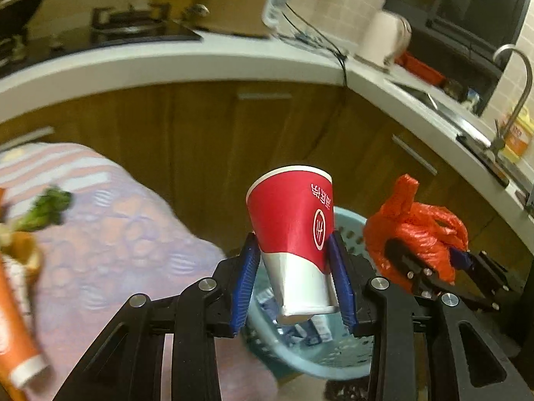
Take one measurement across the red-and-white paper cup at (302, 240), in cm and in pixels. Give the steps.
Actual span: about 3.4 cm
Endpoints: (261, 251), (329, 234)
Apparent span = sqrt((329 - 261)^2 + (251 - 234)^2) = 70 px
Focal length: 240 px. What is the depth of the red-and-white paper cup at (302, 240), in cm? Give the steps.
Depth = focal length * actual span / apparent span = 240 * 3.4 / 70 = 11.7 cm
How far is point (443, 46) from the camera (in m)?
0.81
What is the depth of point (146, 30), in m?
0.36
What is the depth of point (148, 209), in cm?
22.2
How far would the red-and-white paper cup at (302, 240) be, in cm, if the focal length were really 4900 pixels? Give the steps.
Depth = focal length * actual span / apparent span = 4900 * 3.4 / 70 = 238.0 cm
